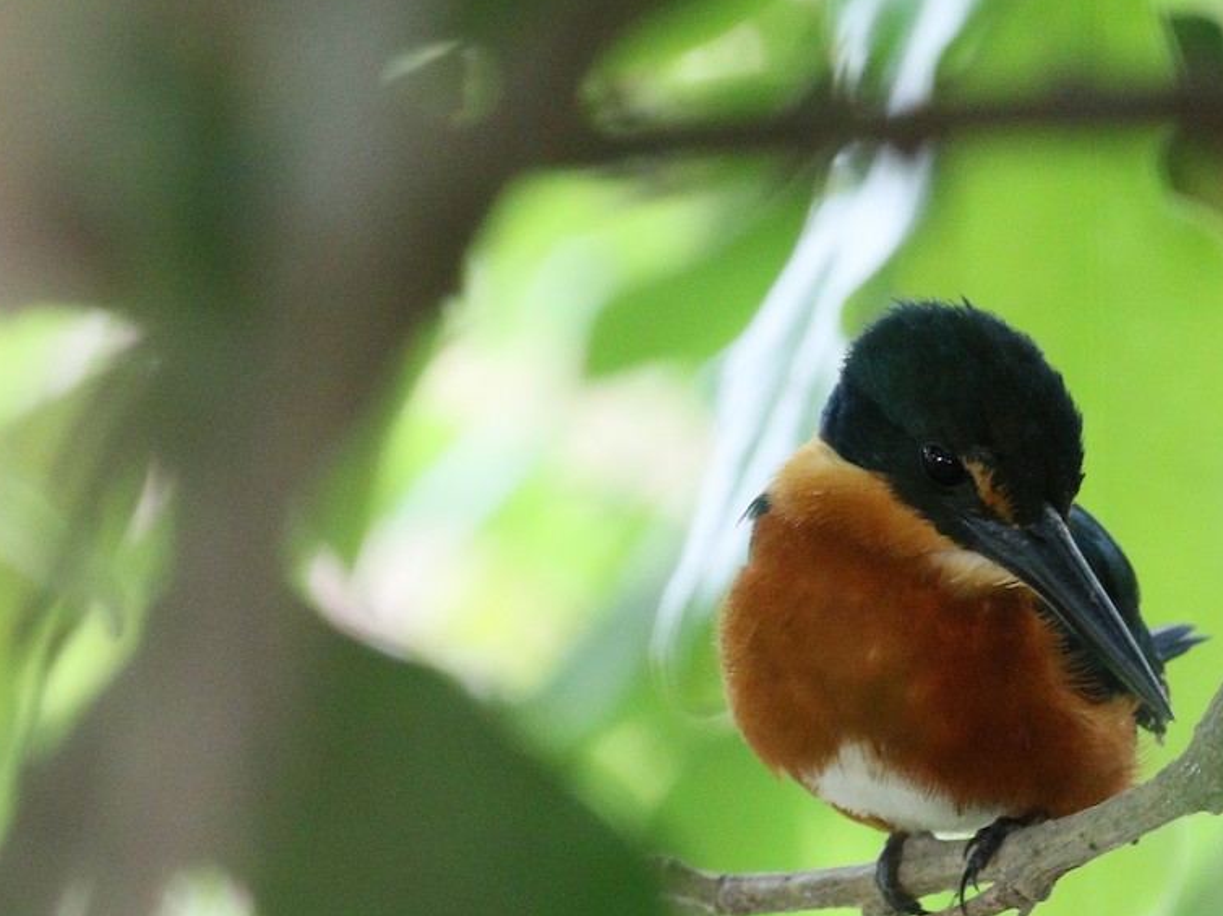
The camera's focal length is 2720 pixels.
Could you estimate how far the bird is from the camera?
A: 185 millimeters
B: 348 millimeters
B
